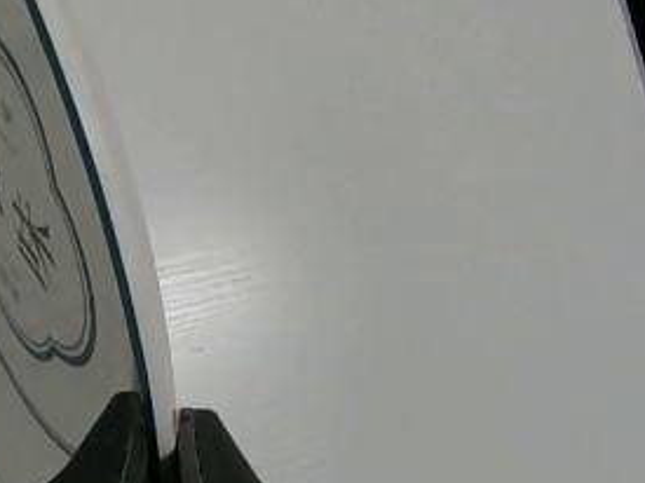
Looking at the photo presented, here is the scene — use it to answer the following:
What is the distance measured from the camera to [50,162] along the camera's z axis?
0.15m

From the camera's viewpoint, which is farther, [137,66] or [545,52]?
[545,52]

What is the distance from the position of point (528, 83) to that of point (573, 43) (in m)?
0.04

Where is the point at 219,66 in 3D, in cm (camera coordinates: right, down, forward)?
(-5.0, -8.3, 44.0)

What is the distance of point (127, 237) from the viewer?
0.12 m

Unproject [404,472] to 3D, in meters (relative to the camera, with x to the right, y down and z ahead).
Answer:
(0.039, 0.112, 0.453)

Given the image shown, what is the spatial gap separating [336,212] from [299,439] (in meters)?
0.11

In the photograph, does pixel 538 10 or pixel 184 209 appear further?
pixel 538 10

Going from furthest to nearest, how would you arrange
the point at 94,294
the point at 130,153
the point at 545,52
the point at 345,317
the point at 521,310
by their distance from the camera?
the point at 545,52, the point at 521,310, the point at 345,317, the point at 130,153, the point at 94,294

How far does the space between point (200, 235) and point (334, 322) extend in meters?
0.08

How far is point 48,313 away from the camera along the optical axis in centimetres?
17.9

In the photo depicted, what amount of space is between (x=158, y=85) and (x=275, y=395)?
0.501 feet

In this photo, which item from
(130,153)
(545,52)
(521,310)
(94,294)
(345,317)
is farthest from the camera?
(545,52)

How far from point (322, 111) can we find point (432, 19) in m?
0.09

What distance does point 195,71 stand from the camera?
0.43 meters

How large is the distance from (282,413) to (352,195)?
0.11m

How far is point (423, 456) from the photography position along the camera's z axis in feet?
1.51

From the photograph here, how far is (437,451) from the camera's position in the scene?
464 millimetres

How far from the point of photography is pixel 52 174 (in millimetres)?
155

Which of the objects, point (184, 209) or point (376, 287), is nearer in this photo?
point (184, 209)

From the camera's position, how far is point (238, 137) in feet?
1.44

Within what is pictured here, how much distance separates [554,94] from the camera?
1.757ft

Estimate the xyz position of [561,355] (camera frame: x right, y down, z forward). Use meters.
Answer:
(0.124, 0.061, 0.510)
